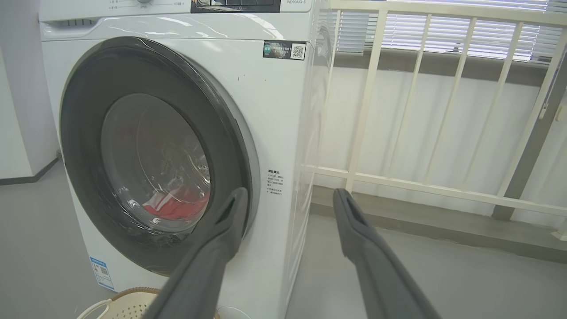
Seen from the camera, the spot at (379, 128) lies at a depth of 51 inches.
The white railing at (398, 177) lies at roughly 52 inches from the camera.
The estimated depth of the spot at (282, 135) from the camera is 15 inches.
